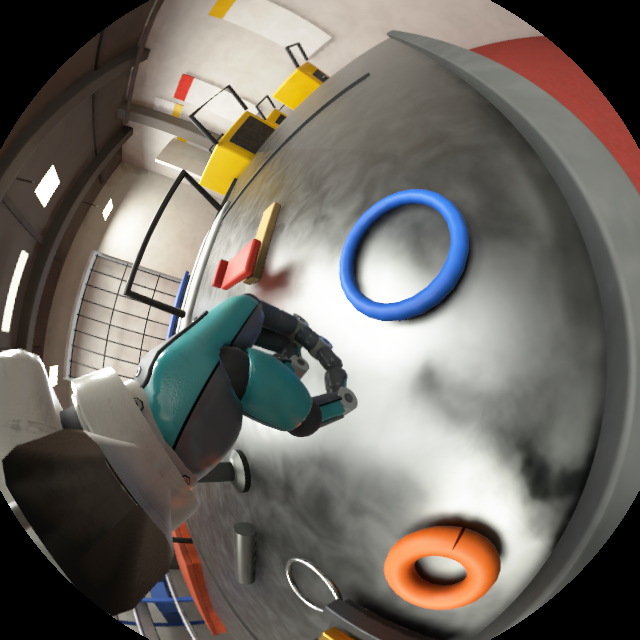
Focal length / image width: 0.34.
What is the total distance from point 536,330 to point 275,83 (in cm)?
454.4

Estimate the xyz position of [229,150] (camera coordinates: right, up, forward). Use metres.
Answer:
(-0.712, 1.333, 1.250)

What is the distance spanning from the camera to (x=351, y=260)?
0.658ft

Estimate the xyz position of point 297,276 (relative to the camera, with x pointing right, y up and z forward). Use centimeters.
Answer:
(-3.0, 5.7, 28.3)

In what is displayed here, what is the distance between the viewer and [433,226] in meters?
0.15

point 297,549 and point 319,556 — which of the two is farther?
point 297,549

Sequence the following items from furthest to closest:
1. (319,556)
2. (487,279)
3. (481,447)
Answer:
(319,556), (487,279), (481,447)

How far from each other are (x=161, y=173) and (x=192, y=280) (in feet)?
19.21

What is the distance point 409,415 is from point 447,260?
0.350ft

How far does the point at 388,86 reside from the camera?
0.814 ft

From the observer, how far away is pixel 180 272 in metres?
4.60

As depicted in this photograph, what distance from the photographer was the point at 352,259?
201 millimetres

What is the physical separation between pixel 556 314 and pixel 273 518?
1.142ft

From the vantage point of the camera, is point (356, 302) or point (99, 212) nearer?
point (356, 302)

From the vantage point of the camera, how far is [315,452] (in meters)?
0.18

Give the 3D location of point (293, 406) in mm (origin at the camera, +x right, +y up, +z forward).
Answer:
(-8, -25, 61)

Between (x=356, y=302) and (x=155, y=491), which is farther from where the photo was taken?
(x=356, y=302)

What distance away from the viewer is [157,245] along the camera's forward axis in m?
4.16

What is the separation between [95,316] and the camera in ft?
10.70

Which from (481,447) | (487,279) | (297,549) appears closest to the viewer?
(481,447)

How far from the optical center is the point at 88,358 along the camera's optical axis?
3042 mm

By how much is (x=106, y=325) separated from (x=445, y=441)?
6212mm

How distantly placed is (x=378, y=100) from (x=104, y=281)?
6295mm
